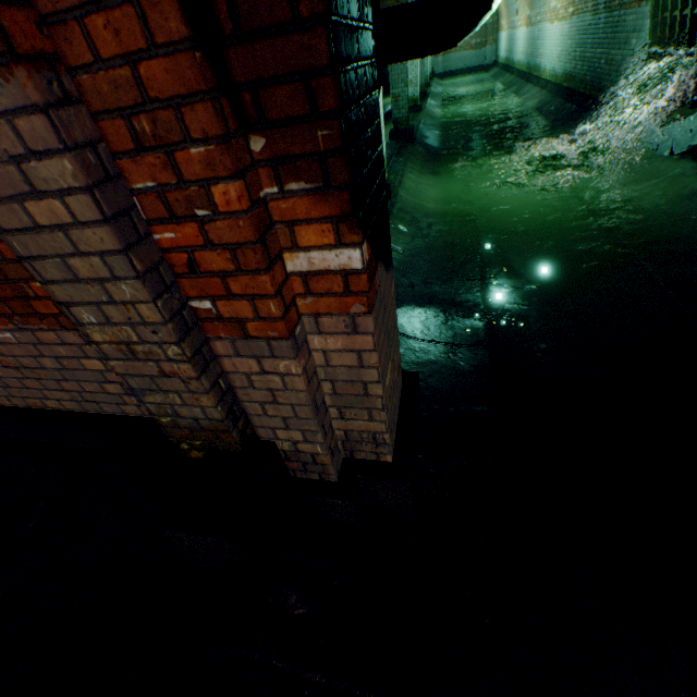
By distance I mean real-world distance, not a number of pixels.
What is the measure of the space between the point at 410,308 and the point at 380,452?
208 centimetres

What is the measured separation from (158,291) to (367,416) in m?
1.08

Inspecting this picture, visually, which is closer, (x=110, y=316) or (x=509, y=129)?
(x=110, y=316)

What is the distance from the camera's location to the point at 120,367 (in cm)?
149

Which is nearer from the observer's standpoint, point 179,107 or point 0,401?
point 179,107

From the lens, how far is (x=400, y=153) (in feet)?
27.8

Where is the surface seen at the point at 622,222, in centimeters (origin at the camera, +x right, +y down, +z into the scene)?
(368, -169, 468)

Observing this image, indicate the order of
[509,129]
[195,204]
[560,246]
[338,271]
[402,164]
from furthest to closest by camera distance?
[509,129]
[402,164]
[560,246]
[338,271]
[195,204]

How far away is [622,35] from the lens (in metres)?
7.39

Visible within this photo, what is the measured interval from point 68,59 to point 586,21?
1356 cm

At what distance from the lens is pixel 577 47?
991 cm

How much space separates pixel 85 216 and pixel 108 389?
1.31 m

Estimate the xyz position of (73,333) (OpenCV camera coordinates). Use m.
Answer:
(-1.36, -0.07, 1.72)

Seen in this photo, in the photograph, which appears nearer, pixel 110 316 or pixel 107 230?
pixel 107 230

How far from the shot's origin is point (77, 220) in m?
1.03

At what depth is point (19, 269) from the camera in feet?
4.93

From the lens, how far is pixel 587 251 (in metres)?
4.52

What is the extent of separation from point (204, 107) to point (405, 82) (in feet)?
33.7

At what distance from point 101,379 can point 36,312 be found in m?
0.46

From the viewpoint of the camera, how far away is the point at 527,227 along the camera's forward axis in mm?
5336

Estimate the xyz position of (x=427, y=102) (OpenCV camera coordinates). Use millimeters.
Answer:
(3459, -10757, 15266)

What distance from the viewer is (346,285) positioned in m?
1.28

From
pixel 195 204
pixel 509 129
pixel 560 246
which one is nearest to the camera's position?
pixel 195 204
